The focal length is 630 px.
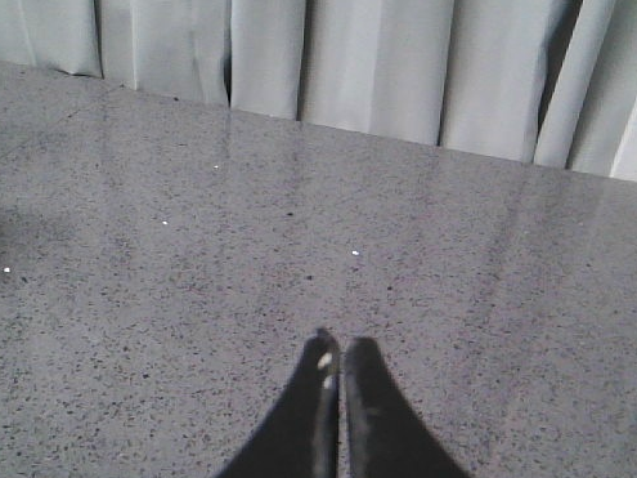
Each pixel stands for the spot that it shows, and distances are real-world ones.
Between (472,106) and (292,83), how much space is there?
206 millimetres

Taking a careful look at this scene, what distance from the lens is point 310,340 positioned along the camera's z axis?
1.240 feet

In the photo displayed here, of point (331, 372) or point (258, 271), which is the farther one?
point (258, 271)

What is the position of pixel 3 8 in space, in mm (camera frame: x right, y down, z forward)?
(-370, -271, 750)

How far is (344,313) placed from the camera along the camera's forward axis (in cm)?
44.0

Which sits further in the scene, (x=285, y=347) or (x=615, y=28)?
(x=615, y=28)

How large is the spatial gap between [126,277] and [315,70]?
1.206ft

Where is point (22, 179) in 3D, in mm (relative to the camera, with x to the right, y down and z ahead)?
(-253, -51, 551)

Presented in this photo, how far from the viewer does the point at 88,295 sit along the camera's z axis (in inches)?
16.92

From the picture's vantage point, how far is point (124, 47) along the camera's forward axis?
0.747 m

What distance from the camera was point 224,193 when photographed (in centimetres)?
56.8

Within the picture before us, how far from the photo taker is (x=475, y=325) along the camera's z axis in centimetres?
44.4

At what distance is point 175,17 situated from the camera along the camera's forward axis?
26.98 inches

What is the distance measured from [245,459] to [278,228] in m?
0.451

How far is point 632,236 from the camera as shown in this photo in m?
0.576

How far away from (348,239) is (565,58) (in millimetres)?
316

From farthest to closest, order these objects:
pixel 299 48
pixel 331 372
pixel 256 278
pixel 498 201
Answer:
pixel 299 48
pixel 498 201
pixel 256 278
pixel 331 372

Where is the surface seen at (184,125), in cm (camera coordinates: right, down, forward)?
(-14.5, -12.3, 68.3)

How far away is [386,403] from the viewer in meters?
0.089

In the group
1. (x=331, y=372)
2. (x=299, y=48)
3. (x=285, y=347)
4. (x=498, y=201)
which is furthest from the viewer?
(x=299, y=48)

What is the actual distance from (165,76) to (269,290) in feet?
1.276

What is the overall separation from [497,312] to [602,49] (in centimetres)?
34.1
